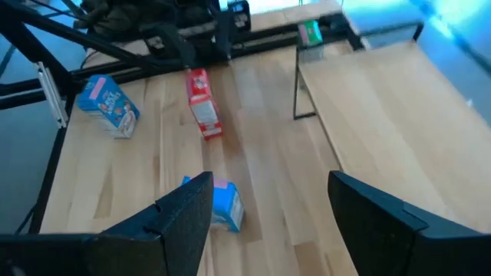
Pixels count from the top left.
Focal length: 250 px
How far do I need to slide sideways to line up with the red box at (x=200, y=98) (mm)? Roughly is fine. 97 mm to the left
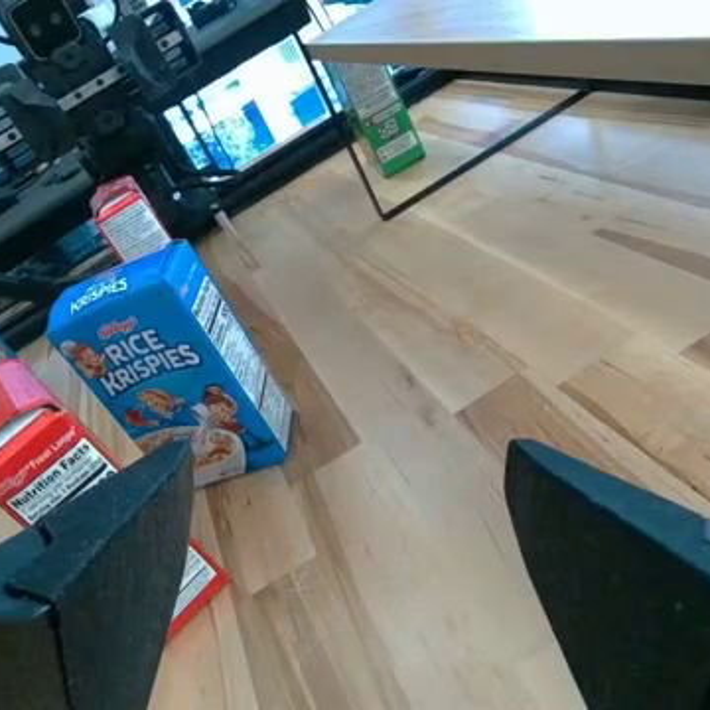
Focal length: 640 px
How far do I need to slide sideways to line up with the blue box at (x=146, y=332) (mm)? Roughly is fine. 82 mm to the left
